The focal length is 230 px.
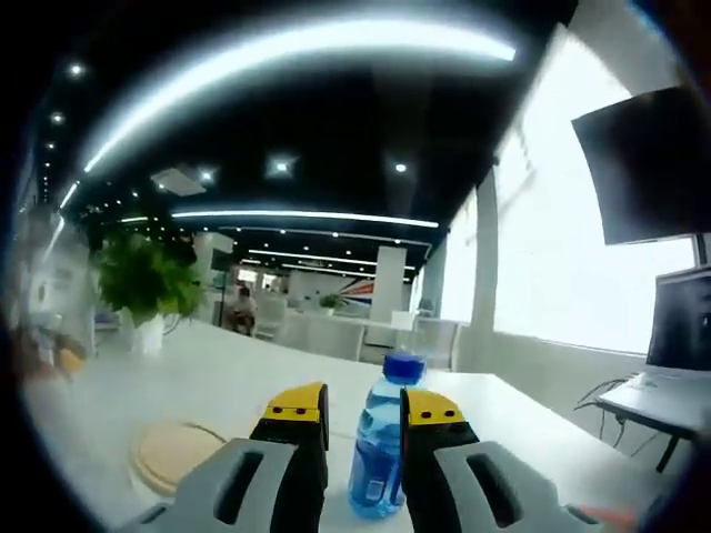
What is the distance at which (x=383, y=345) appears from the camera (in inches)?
167.90

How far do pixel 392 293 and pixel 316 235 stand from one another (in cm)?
228.6

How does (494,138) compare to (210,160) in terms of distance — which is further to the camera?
(210,160)

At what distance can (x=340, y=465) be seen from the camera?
0.864 feet

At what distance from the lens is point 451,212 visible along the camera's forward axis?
392.4 cm

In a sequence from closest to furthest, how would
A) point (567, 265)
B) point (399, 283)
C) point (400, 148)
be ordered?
1. point (567, 265)
2. point (400, 148)
3. point (399, 283)

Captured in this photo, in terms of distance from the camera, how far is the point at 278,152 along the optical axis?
2.726 meters

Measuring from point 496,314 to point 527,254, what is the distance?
0.689m

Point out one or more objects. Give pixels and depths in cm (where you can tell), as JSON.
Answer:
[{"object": "potted green plant", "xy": [146, 289]}, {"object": "Mizone bottle", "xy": [383, 450], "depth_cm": 17.1}]

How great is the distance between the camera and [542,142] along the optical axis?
3.917 feet

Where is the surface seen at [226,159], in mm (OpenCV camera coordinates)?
(-2072, -1709, 2734)

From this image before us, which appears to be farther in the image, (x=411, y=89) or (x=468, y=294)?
(x=468, y=294)

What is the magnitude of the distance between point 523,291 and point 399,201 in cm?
273.2

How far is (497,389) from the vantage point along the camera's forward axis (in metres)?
0.672

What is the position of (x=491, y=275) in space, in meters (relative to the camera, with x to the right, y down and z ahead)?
(1.338, 0.018, 2.246)

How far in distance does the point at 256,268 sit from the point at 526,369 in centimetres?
544.2

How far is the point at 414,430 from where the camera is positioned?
0.228 ft

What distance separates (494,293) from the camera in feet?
6.855
